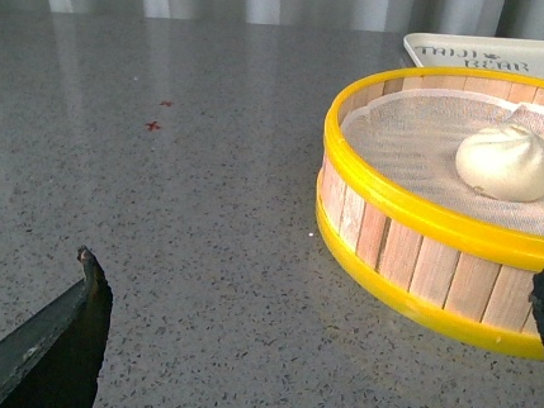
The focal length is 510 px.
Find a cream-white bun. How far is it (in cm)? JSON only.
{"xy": [505, 161], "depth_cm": 29.0}
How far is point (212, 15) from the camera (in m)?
0.742
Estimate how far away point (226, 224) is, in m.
0.317
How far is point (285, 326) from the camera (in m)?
0.250
